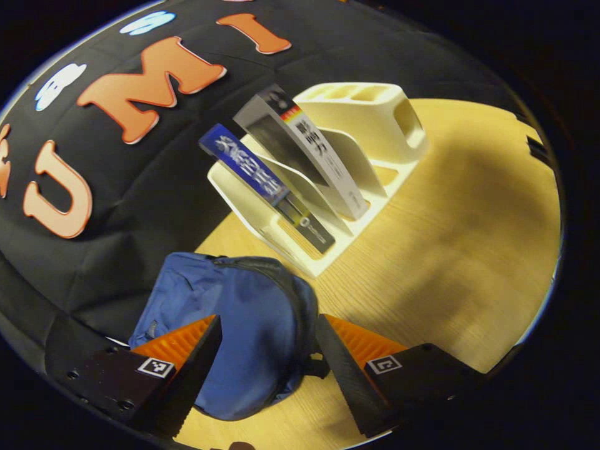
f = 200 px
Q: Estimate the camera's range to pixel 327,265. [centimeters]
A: 28.4 centimeters, roughly.
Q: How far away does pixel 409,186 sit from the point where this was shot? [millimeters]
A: Estimated at 275 millimeters.
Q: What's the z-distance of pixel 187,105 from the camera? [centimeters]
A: About 40.4 centimeters.
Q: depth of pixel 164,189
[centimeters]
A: Somewhere near 48.5 centimeters.
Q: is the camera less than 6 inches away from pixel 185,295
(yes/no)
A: no
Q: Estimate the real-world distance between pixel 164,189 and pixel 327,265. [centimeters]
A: Around 52.0 centimeters.
